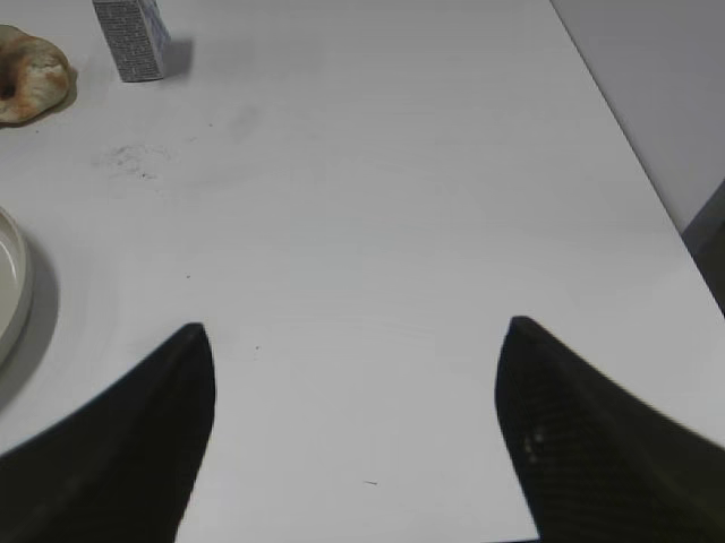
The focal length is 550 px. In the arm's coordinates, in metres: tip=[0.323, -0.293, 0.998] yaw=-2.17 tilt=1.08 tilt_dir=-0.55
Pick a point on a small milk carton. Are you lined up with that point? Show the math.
Small milk carton: pixel (133, 36)
Spot straight below the gripper: (392, 540)
Error right in the picture ≈ -0.195 m
Error up in the picture ≈ 0.376 m
Picture right, in the arm's axes = (cos(yaw), sin(yaw)) = (cos(-2.17), sin(-2.17)) = (-0.564, -0.826)
Picture up, in the arm's axes = (-sin(yaw), cos(yaw)) = (0.826, -0.564)
Move = error right × picture right + error up × picture up = -0.195 × (-0.564, -0.826) + 0.376 × (0.826, -0.564) = (0.421, -0.051) m
Target = tip + move = (0.323, -0.293) + (0.421, -0.051) = (0.744, -0.344) m
Distance to move = √(0.421² + (-0.051)²) = 0.424 m
Lined up (within 0.02 m)? 0.424 ≥ 0.02, so no
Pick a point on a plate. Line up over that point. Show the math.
Plate: pixel (10, 289)
Spot straight below the gripper: (392, 540)
Error right in the picture ≈ -0.240 m
Error up in the picture ≈ 0.152 m
Picture right, in the arm's axes = (cos(yaw), sin(yaw)) = (cos(-2.17), sin(-2.17)) = (-0.564, -0.826)
Picture up, in the arm's axes = (-sin(yaw), cos(yaw)) = (0.826, -0.564)
Move = error right × picture right + error up × picture up = -0.240 × (-0.564, -0.826) + 0.152 × (0.826, -0.564) = (0.261, 0.113) m
Target = tip + move = (0.323, -0.293) + (0.261, 0.113) = (0.584, -0.180) m
Distance to move = √(0.261² + 0.113²) = 0.284 m
Already lined up (within 0.02 m)? 0.284 ≥ 0.02, so no
